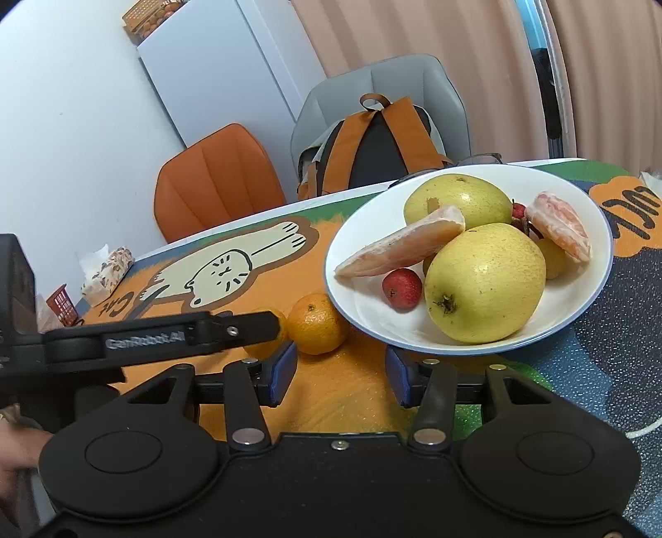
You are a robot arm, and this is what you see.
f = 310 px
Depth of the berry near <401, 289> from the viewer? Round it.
19cm
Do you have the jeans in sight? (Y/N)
N
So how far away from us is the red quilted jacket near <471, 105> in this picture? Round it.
red quilted jacket not found
